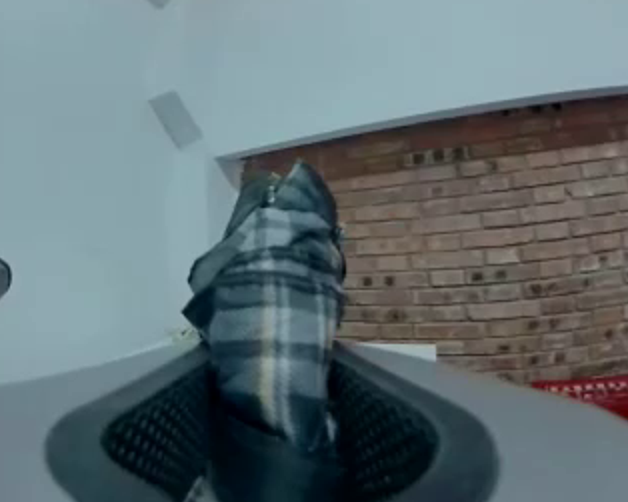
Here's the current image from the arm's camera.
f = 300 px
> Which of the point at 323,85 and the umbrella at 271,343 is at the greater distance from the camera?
the point at 323,85
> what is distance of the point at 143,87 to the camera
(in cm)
about 93 centimetres
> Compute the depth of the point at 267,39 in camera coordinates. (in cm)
about 101 centimetres
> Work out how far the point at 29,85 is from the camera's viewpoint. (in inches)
about 21 inches
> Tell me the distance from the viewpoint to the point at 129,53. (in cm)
about 85 centimetres
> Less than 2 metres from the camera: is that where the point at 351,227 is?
yes
